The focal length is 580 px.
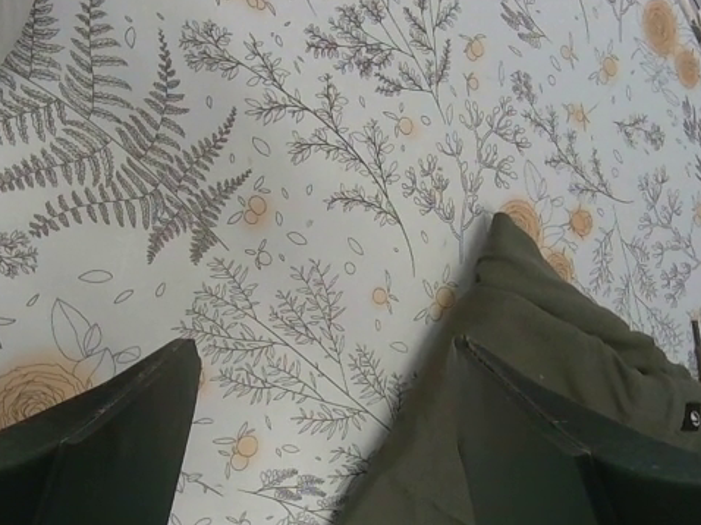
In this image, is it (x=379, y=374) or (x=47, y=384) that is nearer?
(x=47, y=384)

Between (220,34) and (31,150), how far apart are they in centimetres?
9.4

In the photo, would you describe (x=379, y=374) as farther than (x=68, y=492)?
Yes

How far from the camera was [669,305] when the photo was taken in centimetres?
41.6

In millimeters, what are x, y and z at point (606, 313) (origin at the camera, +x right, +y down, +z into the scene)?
(148, 29, 337)

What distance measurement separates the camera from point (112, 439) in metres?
0.090

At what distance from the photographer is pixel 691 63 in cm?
43.1

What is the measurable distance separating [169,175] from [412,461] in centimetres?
17.2

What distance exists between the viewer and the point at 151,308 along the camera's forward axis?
0.776 feet

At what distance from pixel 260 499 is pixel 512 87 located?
263 mm

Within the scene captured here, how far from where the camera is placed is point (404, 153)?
30.2cm

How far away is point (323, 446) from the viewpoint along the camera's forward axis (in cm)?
27.6

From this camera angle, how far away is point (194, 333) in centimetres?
24.5

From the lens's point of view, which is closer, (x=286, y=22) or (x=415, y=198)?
(x=286, y=22)

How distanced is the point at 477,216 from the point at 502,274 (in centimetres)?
4.2

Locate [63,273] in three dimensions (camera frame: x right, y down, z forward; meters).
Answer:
(-0.112, 0.004, 0.220)

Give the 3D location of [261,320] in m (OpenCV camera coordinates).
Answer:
(-0.041, 0.026, 0.261)

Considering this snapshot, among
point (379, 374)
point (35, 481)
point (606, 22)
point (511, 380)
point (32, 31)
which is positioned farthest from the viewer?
point (606, 22)

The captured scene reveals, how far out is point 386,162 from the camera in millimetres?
296

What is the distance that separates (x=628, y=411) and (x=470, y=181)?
0.158m

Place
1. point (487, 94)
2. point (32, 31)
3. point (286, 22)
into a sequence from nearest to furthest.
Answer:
point (32, 31) < point (286, 22) < point (487, 94)

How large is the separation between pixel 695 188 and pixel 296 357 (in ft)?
1.111

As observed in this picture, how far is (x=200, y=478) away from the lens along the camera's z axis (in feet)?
0.806
